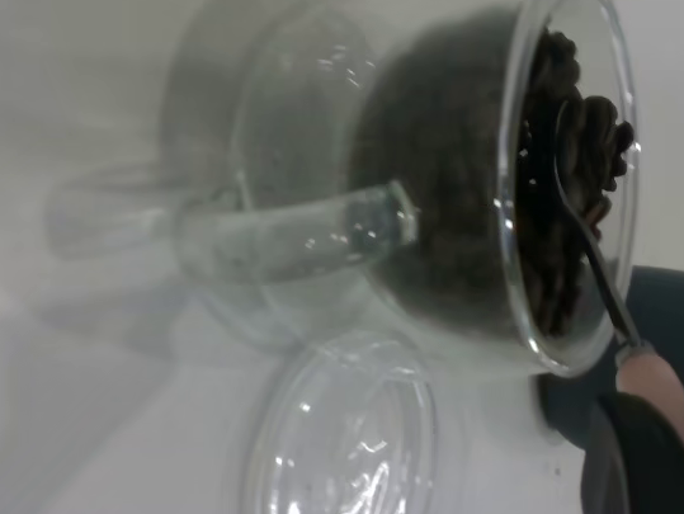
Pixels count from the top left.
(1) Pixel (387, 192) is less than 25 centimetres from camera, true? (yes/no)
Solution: yes
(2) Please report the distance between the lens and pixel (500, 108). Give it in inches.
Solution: approximately 5.5 inches
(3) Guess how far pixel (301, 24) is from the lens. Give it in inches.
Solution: approximately 8.2 inches
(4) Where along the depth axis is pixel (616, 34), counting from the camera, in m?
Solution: approximately 0.185 metres
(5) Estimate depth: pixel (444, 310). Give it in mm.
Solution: approximately 164 millimetres
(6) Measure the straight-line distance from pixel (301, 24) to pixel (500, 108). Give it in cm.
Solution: approximately 8.6 centimetres
